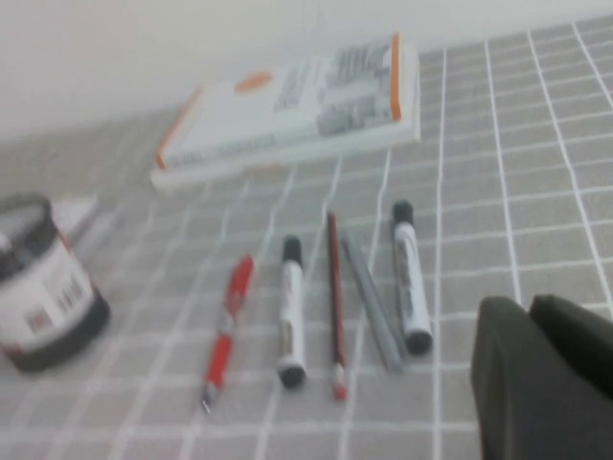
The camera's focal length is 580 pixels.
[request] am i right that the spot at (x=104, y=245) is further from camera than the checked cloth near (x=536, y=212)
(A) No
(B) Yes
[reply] (B) Yes
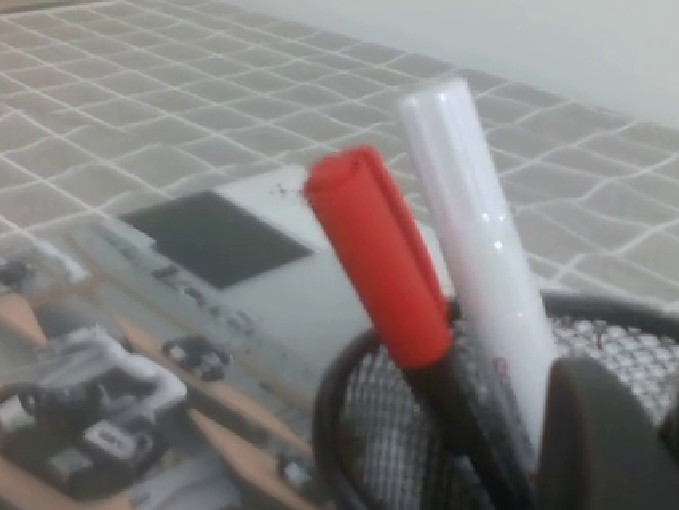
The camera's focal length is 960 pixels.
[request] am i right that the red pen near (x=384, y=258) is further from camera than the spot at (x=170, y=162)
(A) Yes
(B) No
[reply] (B) No
